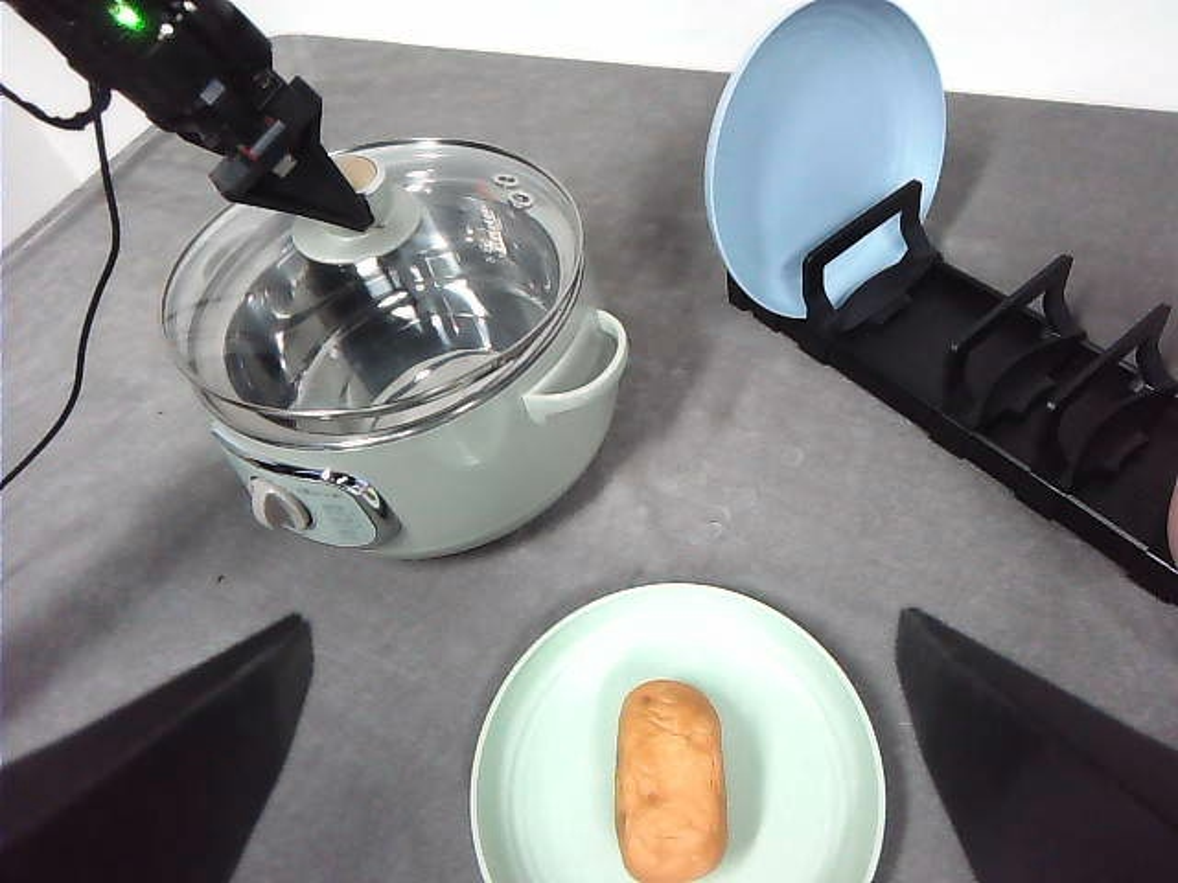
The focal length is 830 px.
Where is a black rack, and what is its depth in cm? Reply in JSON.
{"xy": [1007, 385], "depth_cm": 51.3}
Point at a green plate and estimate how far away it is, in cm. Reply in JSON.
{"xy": [803, 768], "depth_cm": 41.2}
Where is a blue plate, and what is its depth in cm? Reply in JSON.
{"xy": [829, 120], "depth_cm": 54.9}
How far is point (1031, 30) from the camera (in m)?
0.674
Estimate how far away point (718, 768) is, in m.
0.382
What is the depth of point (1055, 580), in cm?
45.5
